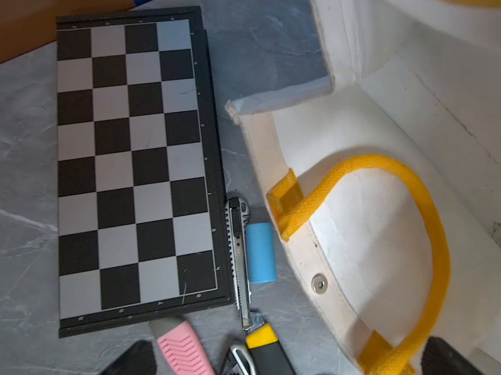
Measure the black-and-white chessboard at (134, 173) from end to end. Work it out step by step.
Physical size: about 31.3 cm
Opposite edges: (123, 13), (146, 320)
Apparent size = sqrt((146 - 123)^2 + (320 - 13)^2) = 308 px
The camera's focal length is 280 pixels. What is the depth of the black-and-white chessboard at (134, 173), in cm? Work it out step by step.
Distance from the camera = focal length * physical size / apparent size = 280 * 31.3 / 308 = 28.5 cm
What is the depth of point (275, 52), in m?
0.370
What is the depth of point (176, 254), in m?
0.274
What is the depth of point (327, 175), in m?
0.189
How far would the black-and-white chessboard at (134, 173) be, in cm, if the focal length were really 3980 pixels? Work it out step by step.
Distance from the camera = focal length * physical size / apparent size = 3980 * 31.3 / 308 = 404.5 cm
